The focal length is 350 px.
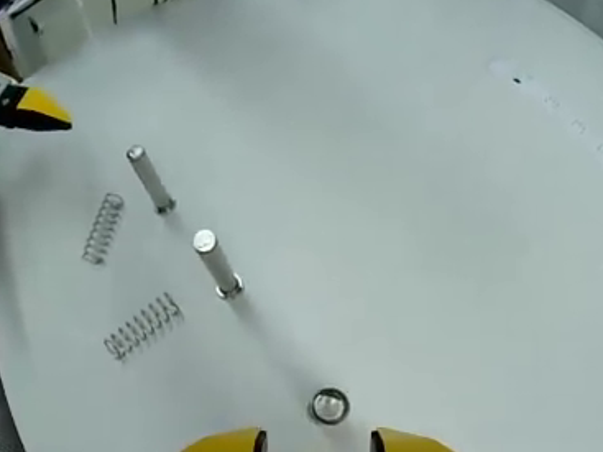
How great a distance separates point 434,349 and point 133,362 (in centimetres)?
17.7

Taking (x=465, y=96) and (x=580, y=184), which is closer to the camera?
(x=580, y=184)

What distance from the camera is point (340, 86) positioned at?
12.17 inches

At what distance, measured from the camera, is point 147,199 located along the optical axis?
0.242 m

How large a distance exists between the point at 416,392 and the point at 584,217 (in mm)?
222

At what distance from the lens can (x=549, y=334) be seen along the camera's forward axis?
181 mm

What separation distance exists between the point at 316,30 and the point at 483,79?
0.202m

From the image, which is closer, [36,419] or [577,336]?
[36,419]

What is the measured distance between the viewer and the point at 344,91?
304 mm

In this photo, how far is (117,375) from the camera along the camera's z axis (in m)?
0.173

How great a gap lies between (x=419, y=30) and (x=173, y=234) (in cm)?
39.5

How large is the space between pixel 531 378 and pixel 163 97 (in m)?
0.383

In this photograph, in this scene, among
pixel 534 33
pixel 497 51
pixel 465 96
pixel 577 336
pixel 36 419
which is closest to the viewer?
pixel 36 419

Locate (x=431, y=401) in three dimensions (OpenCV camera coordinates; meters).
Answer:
(0.072, 0.094, 0.164)

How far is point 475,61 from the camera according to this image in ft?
1.166

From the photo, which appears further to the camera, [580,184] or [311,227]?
[580,184]

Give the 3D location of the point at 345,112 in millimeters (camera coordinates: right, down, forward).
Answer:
(37, -98, 287)

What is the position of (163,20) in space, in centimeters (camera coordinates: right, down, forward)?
(-20.4, -31.8, 43.1)

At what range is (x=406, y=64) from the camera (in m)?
0.336

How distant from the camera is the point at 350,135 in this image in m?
0.271

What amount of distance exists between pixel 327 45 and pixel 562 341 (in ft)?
1.181

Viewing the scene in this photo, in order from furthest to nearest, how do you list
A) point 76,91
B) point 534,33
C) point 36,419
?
point 534,33
point 76,91
point 36,419

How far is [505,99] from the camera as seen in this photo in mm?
315
